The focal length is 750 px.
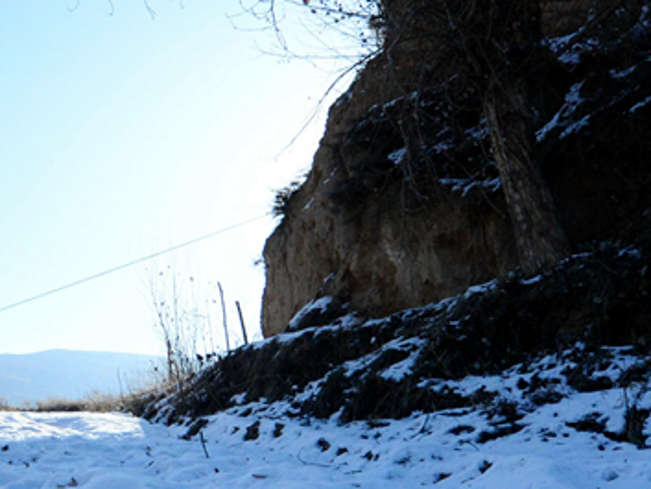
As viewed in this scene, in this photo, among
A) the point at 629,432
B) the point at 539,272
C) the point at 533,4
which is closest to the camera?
the point at 629,432

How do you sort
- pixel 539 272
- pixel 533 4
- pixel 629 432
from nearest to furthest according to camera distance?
pixel 629 432 → pixel 539 272 → pixel 533 4

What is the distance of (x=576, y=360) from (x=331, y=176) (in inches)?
192

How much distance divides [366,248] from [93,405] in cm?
860

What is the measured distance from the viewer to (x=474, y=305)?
235 inches

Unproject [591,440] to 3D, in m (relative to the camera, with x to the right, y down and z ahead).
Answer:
(1.25, 1.01, 4.19)

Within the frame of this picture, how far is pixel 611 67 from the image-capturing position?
7.41m

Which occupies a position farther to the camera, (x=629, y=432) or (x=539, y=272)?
(x=539, y=272)

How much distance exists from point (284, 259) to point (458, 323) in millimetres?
5401

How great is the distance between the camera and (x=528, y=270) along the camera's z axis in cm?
619

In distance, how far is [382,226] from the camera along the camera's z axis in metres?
8.42

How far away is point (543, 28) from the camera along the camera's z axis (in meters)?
8.23

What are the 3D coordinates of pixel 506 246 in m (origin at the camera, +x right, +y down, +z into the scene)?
(1.45, 0.07, 7.37)

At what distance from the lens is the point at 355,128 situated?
879cm

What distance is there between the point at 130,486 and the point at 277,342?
15.3 feet

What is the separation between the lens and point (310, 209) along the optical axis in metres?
10.2

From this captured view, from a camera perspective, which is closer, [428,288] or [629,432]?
[629,432]

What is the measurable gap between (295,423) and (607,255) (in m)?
2.39

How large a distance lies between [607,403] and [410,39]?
3.57 m

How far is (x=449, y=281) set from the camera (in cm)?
772

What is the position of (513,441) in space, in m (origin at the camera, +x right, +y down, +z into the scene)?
(0.92, 1.06, 4.30)

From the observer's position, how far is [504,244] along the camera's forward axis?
7.39m
